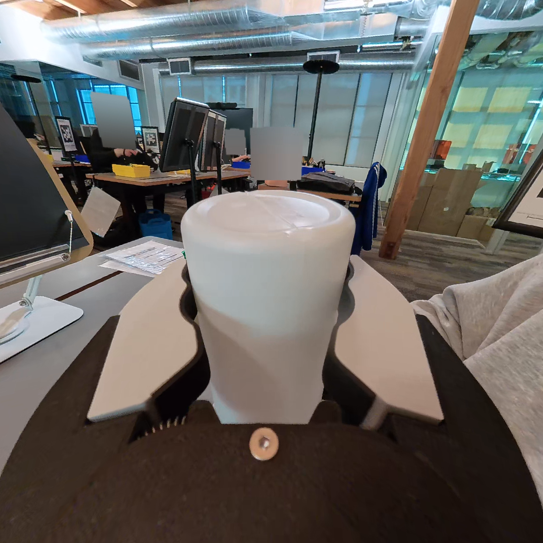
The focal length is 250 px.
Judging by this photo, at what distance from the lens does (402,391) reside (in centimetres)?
6.4

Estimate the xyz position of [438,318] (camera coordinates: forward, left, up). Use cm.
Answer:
(39.6, -26.6, -7.7)

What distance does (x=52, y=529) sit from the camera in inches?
1.51

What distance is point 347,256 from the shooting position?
10.0 cm

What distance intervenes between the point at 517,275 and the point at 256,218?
39.5cm

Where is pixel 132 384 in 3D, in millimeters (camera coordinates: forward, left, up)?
(64, 37, -30)

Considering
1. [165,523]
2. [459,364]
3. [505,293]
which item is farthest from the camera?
[505,293]

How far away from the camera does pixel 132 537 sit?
0.04 m

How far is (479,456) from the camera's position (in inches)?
2.01

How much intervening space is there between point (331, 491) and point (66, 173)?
533.5 cm

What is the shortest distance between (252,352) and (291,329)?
2.0 cm

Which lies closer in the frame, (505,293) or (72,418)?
(72,418)

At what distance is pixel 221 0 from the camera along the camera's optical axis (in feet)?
13.00

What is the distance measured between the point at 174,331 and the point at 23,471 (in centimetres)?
4.2

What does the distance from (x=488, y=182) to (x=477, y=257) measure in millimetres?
1805

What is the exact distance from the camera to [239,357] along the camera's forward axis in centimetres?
10.5

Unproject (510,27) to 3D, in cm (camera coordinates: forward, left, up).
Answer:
(285.0, -266.3, 271.9)

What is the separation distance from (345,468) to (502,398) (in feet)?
1.00

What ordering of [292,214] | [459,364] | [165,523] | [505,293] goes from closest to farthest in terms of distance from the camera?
[165,523], [459,364], [292,214], [505,293]

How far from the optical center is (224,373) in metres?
0.11

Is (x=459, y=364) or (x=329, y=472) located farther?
(x=459, y=364)

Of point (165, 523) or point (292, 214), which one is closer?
point (165, 523)

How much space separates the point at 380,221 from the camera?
4.50 metres
